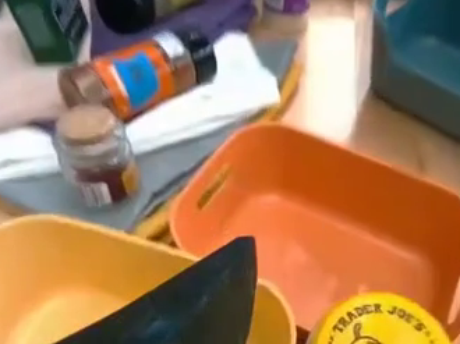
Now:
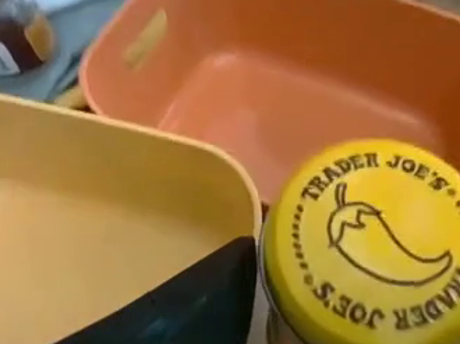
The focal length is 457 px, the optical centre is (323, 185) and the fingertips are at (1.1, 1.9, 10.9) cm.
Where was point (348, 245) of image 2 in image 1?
out of view
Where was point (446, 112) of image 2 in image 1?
[439, 255]
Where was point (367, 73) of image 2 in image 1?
[379, 218]
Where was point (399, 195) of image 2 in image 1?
[394, 333]
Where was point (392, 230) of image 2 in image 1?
out of view
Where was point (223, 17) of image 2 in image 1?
[269, 169]
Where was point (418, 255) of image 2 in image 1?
out of view
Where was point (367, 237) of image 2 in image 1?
out of view
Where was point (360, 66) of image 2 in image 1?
[374, 213]
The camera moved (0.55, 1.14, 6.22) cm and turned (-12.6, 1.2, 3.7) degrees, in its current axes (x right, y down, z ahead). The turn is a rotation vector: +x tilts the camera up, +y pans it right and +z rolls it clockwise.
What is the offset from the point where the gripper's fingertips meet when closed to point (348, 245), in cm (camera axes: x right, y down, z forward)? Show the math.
Same point in image 1: out of view, so can't triangulate
Depth ≈ 9.0 cm
Right of the camera = (x - centre x) × depth / focal length = (348 - 323) × 9.0 / 457 = 0.5 cm
Down from the camera = (y - centre y) × depth / focal length = (245 - 185) × 9.0 / 457 = 1.2 cm
Offset = (right, down, depth) - fingertips = (0.5, 1.2, 9.0) - (1.1, 1.9, 10.9) = (-0.6, -0.7, -1.9) cm
Would the fingertips close on that exact spot? maybe
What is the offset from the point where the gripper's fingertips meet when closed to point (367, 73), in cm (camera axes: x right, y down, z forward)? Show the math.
Same point in image 1: (379, 218)
Lens distortion: small
Corrected for the turn = (379, 218) rotated by (12.6, -1.2, -3.7) degrees = (369, 114)
Parallax in y = 114 - 73 = 41 px
Pixels from centre = 114 - 185 = -71 px
Depth = (focal length × move down - pixels from centre × move ahead) / parallax = (457 × 1.14 - (-71) × 6.22) / 41 = (520.98 - (-441.62)) / 41 = 962.6 / 41 = 23.5 cm
Right of the camera = (x - centre x) × depth / focal length = (367 - 323) × 23.5 / 457 = 2.3 cm
Down from the camera = (y - centre y) × depth / focal length = (73 - 185) × 23.5 / 457 = -5.8 cm
Offset = (right, down, depth) - fingertips = (2.3, -5.8, 23.5) - (1.1, 1.9, 10.9) = (1.2, -7.7, 12.6) cm
Would the fingertips close on that exact spot? no
